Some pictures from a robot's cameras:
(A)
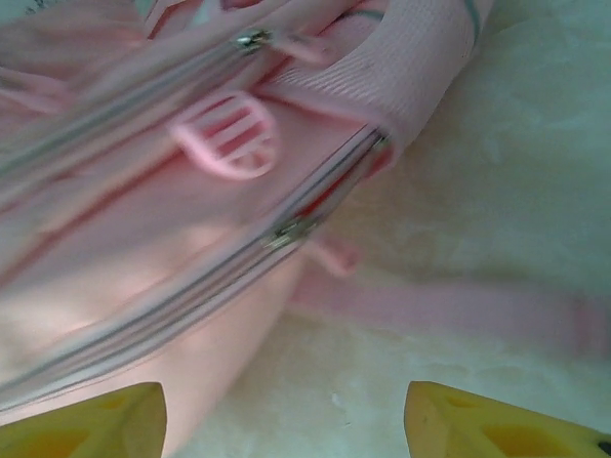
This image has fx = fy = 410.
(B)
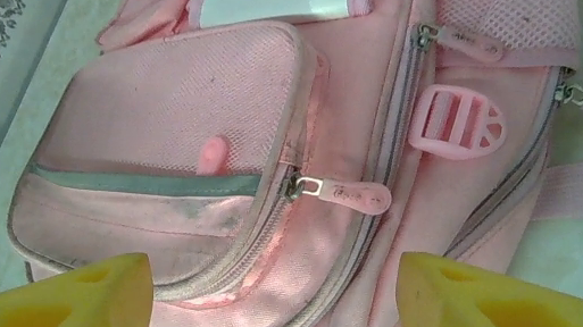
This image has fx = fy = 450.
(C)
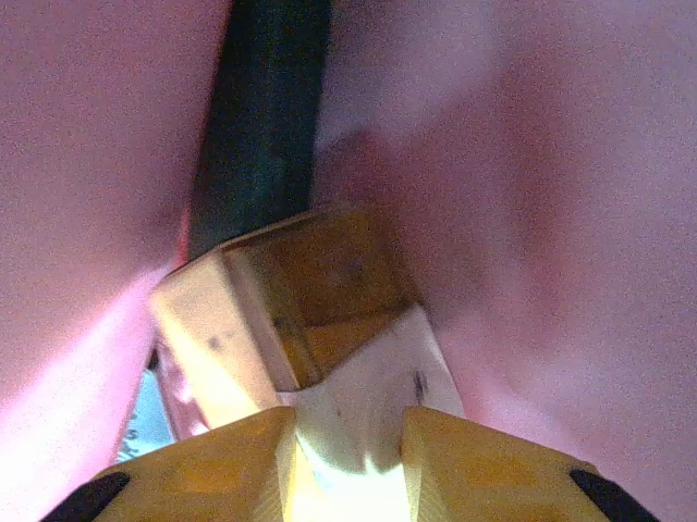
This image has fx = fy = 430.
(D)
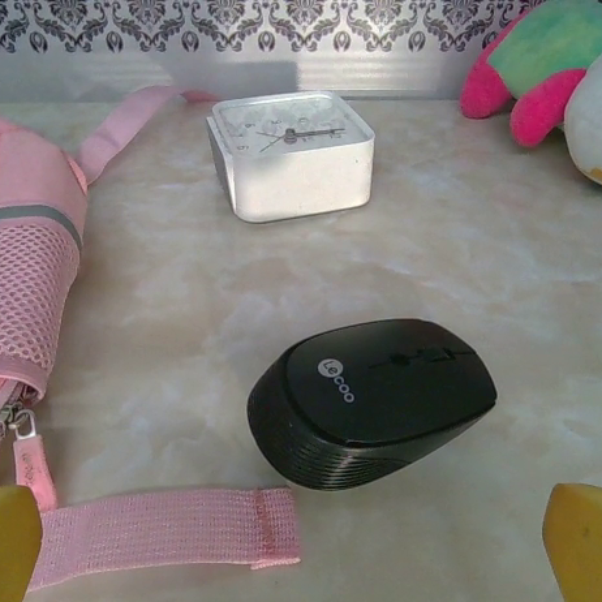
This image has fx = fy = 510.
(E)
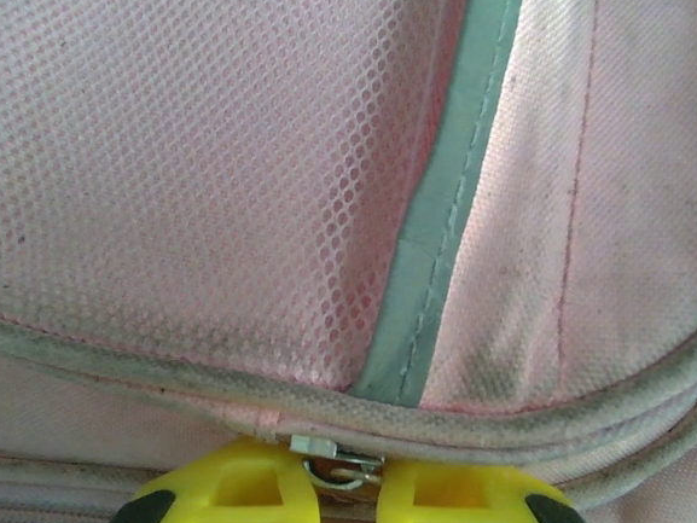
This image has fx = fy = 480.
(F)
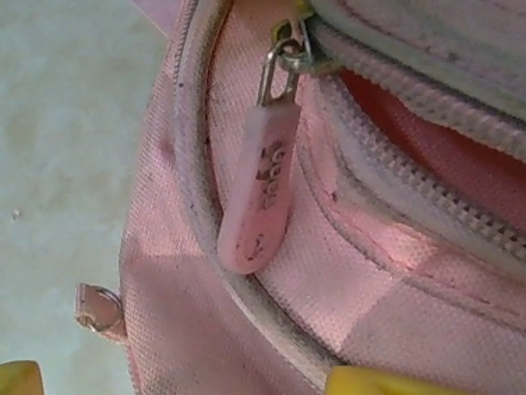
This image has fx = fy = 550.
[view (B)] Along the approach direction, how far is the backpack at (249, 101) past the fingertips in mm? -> Around 125 mm to go.
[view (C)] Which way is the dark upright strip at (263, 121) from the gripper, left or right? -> Left!
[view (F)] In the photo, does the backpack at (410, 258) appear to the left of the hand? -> no
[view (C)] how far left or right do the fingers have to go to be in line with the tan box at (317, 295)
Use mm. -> 7 mm to the left or so.
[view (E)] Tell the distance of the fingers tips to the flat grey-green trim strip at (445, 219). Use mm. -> 52 mm in a straight line.
